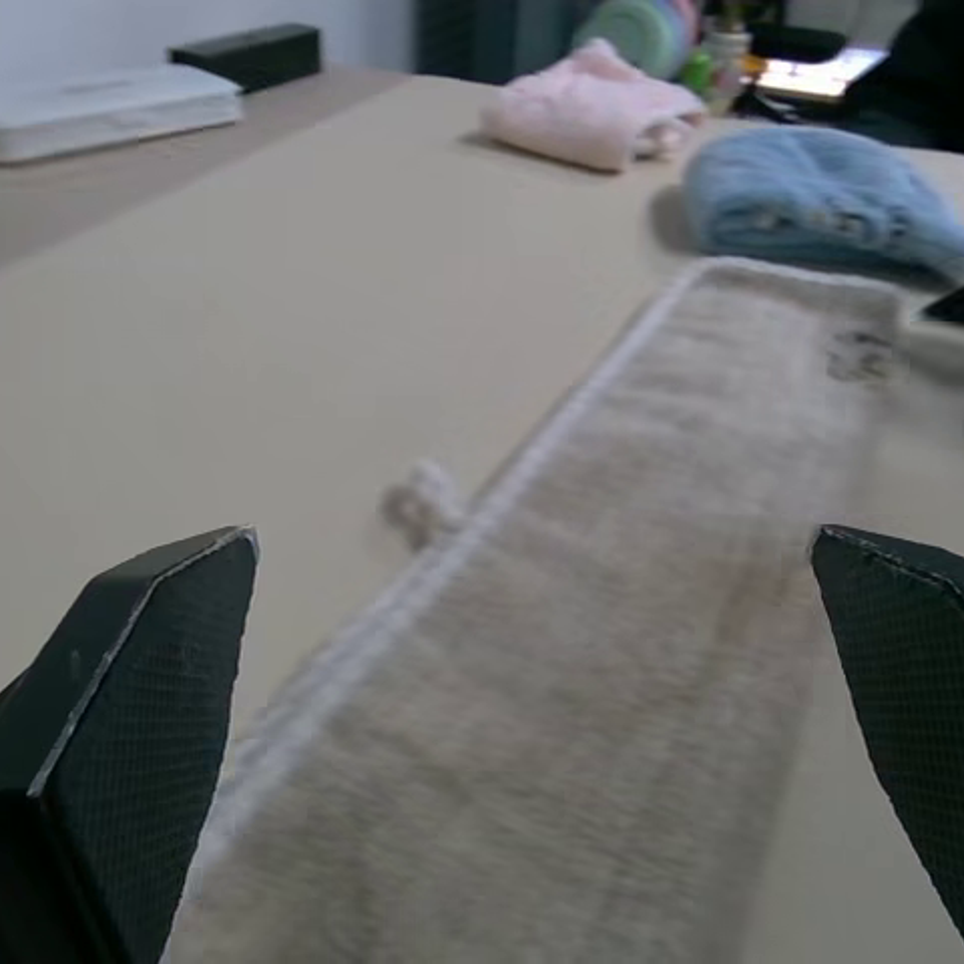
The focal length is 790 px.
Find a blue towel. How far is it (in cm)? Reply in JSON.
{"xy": [810, 195], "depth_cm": 43.0}
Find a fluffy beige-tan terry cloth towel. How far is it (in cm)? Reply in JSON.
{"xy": [529, 764], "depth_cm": 18.4}
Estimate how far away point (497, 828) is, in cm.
17.1
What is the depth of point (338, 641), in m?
0.211
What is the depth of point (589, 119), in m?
0.562
